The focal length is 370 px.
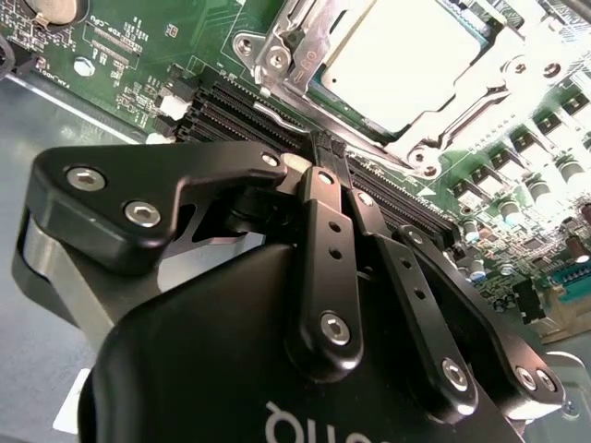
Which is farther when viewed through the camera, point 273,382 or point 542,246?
point 542,246

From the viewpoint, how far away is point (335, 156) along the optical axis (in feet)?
0.497

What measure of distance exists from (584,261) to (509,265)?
0.036 m

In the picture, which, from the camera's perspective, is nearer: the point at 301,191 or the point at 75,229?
the point at 75,229

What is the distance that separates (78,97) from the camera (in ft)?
0.536

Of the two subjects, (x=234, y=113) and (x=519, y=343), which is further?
(x=234, y=113)

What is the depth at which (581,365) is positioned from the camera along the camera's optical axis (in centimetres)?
18.0

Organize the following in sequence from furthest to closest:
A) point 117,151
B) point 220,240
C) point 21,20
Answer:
point 21,20 > point 220,240 > point 117,151

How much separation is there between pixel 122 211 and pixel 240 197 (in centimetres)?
4.5

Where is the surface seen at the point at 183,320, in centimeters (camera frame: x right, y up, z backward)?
(-1.9, -1.7, -6.3)

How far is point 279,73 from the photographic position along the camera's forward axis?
5.42 inches

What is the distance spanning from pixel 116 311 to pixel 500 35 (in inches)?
5.32

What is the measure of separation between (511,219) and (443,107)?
2.72 inches

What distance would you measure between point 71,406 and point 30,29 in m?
0.141

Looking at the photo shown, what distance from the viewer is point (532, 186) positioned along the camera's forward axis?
0.538ft

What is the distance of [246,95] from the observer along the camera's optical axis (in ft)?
0.493

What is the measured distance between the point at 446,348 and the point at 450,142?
0.319 feet

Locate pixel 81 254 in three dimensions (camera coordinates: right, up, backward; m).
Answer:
(-0.042, -0.007, -0.072)

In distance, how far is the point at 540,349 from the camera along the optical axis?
20.2cm

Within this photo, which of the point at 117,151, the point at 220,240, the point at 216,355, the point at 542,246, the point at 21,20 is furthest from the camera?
the point at 542,246

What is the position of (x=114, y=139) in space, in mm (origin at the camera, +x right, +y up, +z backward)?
(-80, 36, -163)

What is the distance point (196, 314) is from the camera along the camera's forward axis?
0.215ft

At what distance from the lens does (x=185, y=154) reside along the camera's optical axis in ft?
0.322
